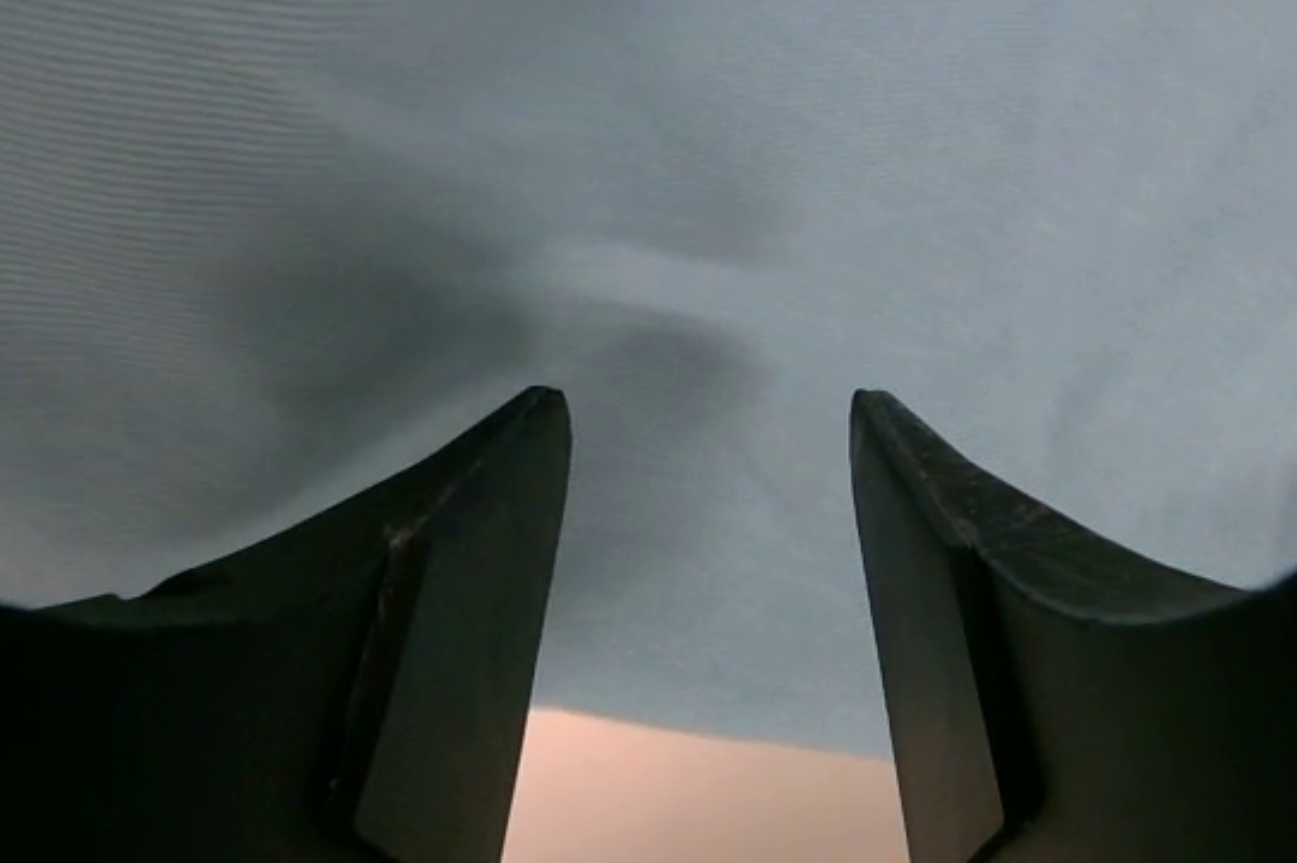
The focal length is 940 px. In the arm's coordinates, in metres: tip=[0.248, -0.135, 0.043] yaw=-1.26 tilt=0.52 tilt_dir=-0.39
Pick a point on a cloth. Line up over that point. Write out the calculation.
Cloth: at (706, 75)
Where the gripper would land: (675, 354)
Offset right in the picture ≈ 0.007 m
Offset up in the picture ≈ 0.048 m
Picture right, in the arm's axes = (cos(yaw), sin(yaw)) = (cos(-1.26), sin(-1.26)) = (0.306, -0.952)
Picture up, in the arm's axes = (-sin(yaw), cos(yaw)) = (0.952, 0.306)
Move = offset right · picture right + offset up · picture up = 0.007 · (0.306, -0.952) + 0.048 · (0.952, 0.306) = (0.048, 0.008) m
New position = tip + move = (0.248, -0.135) + (0.048, 0.008) = (0.296, -0.127) m
Distance to move = √(0.048² + 0.008²) = 0.049 m
Already lined up (within 0.02 m)? 0.049 ≥ 0.02, so no
